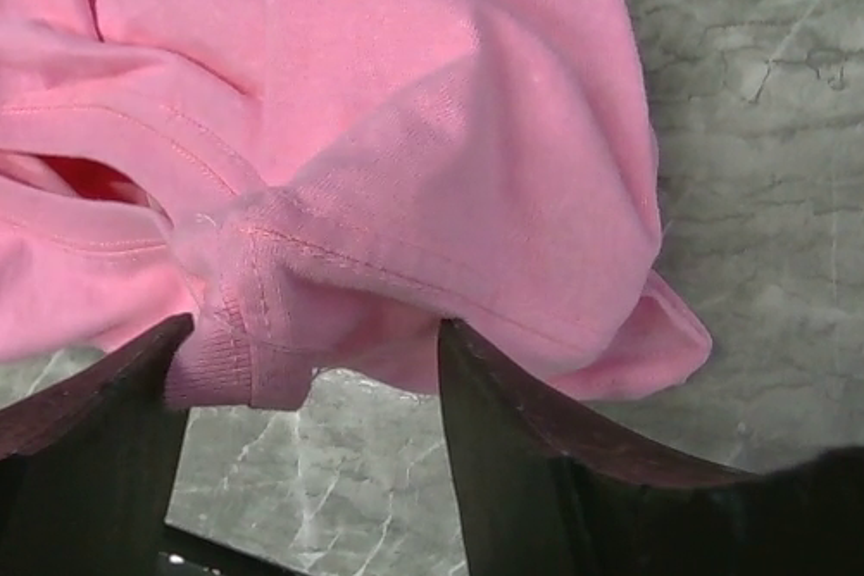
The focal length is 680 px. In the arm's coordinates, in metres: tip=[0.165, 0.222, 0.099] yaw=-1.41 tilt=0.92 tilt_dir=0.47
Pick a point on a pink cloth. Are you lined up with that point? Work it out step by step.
Pink cloth: at (302, 95)
Spot straight below the gripper: (313, 336)
Gap right in the picture: about -0.007 m
Gap up in the picture: about 0.055 m
Picture right, in the arm's axes = (cos(yaw), sin(yaw)) = (cos(-1.41), sin(-1.41)) = (0.160, -0.987)
Picture up, in the arm's axes = (-sin(yaw), cos(yaw)) = (0.987, 0.160)
Move = gap right * picture right + gap up * picture up = -0.007 * (0.160, -0.987) + 0.055 * (0.987, 0.160) = (0.053, 0.016) m
New position = tip + move = (0.165, 0.222) + (0.053, 0.016) = (0.218, 0.238) m
Length of the move = sqrt(0.053^2 + 0.016^2) = 0.055 m
Lined up (within 0.02 m)? 0.055 >= 0.02, so no
